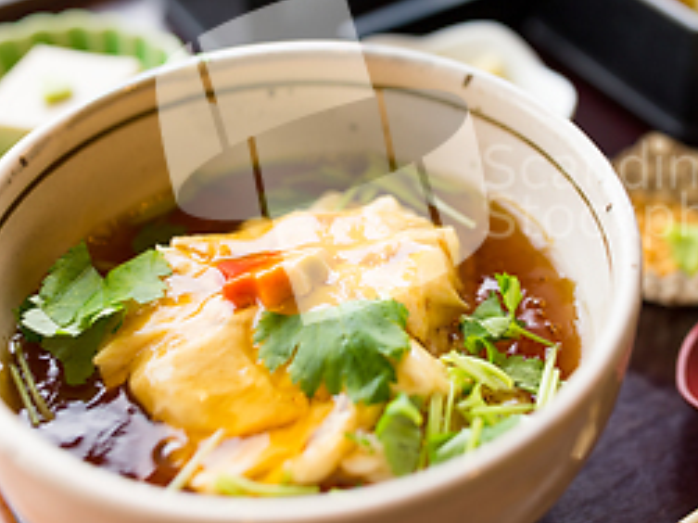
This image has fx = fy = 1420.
(1) which one is more distant the tofu piece or the cilantro garnish at pixel column 337, row 346
Options: the tofu piece | the cilantro garnish
Solution: the tofu piece
(2) Estimate the true distance between the tofu piece at pixel column 43, row 93 and the cilantro garnish at pixel column 337, row 346.
Options: 0.225 metres | 0.153 metres
Solution: 0.153 metres
